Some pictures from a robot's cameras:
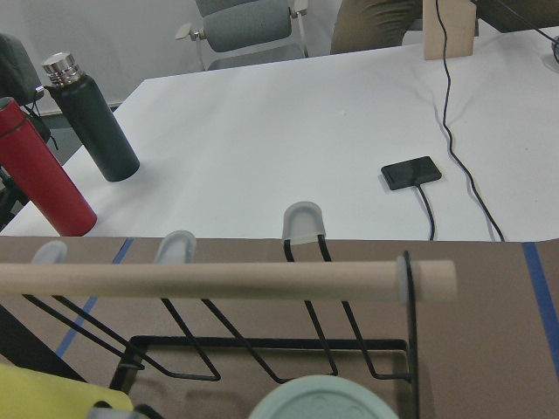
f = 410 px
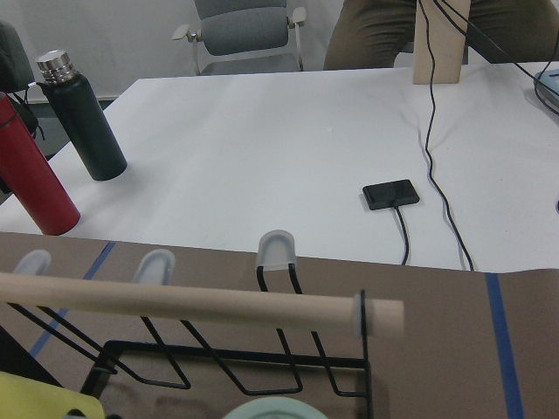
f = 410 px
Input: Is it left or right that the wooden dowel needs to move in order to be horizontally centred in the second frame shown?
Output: Right
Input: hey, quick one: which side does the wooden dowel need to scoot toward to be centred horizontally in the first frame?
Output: Left
